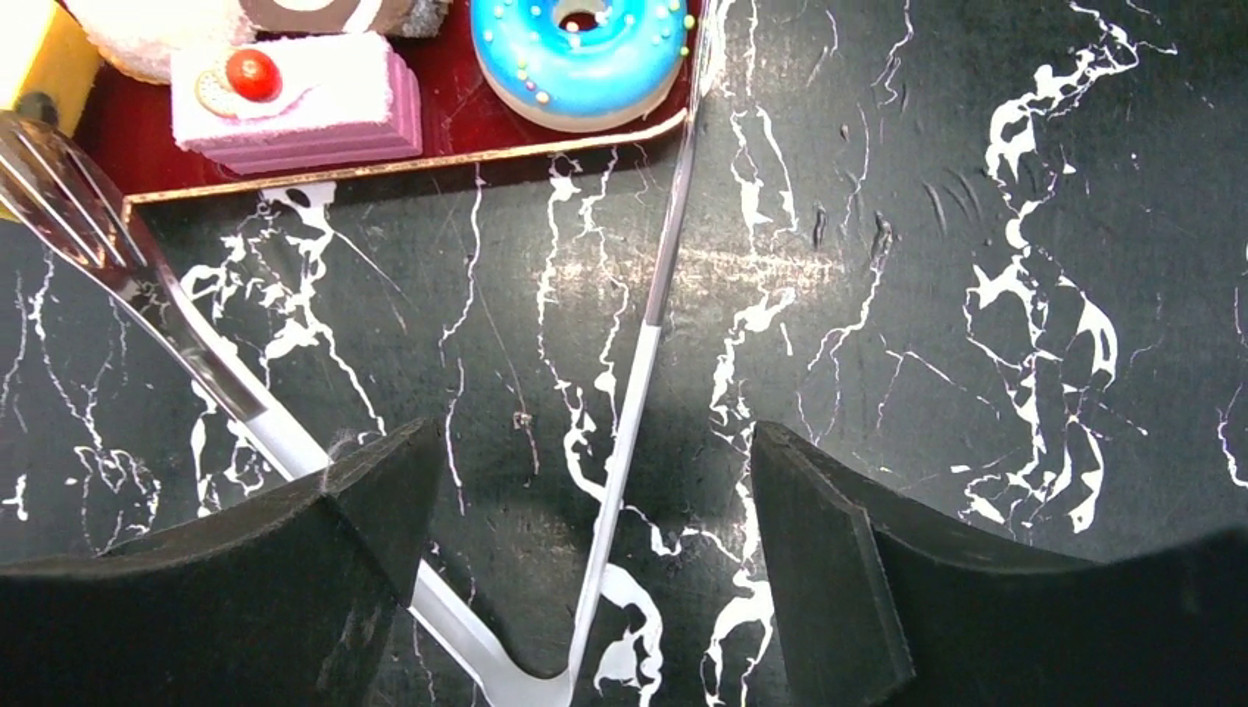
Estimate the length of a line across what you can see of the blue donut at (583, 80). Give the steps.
Physical span: about 6.0 cm
Edges: (481, 66), (679, 66)
Span in the image = 679 - 481 = 198 px
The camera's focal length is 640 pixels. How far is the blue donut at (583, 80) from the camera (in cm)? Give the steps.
Distance from the camera = focal length * physical span / span in the image = 640 * 6.0 / 198 = 19.4 cm
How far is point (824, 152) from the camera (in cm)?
21.9
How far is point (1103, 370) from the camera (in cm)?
21.6
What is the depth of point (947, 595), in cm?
6.1
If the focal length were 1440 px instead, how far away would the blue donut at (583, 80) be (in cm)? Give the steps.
Distance from the camera = focal length * physical span / span in the image = 1440 * 6.0 / 198 = 43.6 cm
